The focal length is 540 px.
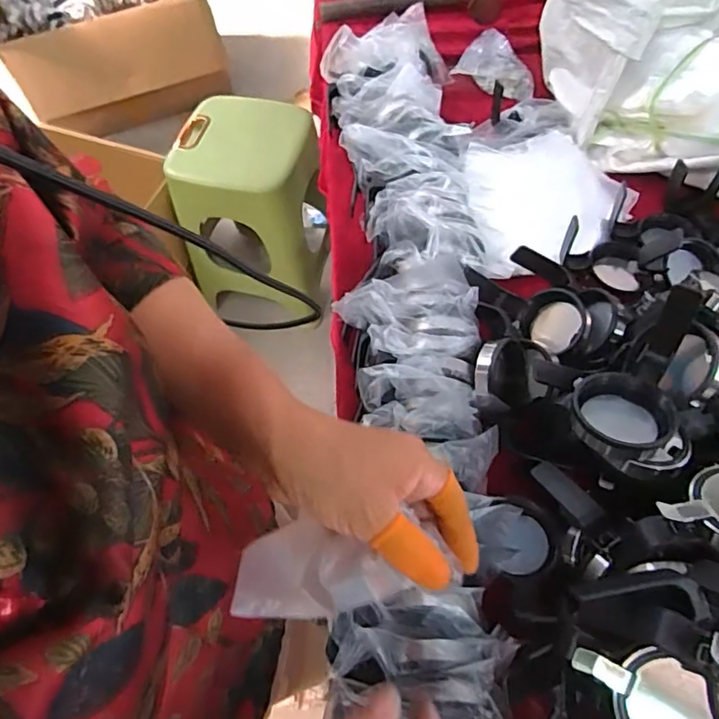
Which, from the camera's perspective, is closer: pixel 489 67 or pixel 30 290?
pixel 30 290

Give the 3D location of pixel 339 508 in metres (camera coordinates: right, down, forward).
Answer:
(-0.010, 0.077, 0.280)

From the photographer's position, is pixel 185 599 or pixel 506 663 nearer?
pixel 185 599

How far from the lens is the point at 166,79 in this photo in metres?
1.720

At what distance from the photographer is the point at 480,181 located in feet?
2.248

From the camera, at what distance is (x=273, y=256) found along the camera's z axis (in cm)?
123.0

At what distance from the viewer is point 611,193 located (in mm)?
652

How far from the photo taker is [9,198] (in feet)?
0.599

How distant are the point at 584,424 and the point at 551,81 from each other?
61.2 cm

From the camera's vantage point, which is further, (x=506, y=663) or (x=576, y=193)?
(x=576, y=193)

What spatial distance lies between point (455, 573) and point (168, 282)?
228 mm

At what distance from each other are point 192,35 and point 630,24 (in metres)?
1.464

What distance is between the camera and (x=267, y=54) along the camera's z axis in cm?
203.0

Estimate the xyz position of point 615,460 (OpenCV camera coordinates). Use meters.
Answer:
(0.186, 0.073, 0.395)

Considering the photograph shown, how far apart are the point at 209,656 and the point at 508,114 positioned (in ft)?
2.297

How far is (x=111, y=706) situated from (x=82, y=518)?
6.9 cm

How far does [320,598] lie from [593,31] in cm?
75.0

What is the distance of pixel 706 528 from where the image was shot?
0.352 m

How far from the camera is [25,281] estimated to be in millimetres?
186

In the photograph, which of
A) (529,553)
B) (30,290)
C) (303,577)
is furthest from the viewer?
(529,553)

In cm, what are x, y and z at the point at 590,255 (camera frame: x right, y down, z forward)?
(25.8, -11.6, 60.4)

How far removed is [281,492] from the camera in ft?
0.948

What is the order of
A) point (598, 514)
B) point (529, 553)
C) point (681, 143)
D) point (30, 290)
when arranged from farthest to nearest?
1. point (681, 143)
2. point (529, 553)
3. point (598, 514)
4. point (30, 290)
